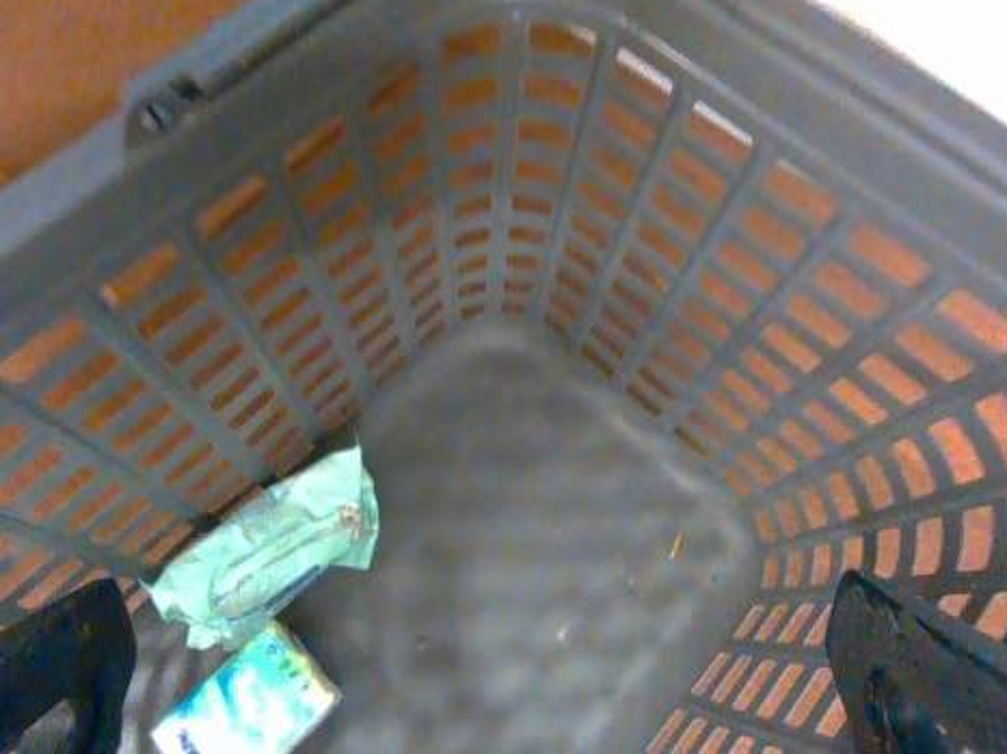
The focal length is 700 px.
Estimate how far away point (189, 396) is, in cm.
28.1
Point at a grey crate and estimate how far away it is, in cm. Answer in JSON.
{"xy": [625, 163], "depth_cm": 28.9}
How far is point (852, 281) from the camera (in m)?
0.25
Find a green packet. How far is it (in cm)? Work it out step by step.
Pixel: (303, 530)
Endpoints: (169, 619), (373, 494)
Apparent size = √((373 - 169)² + (619 - 494)²) = 239 px
Real size ≈ 11.2 cm
Depth = focal length × real size / apparent size = 700 × 11.2 / 239 = 32.8 cm
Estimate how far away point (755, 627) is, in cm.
35.3
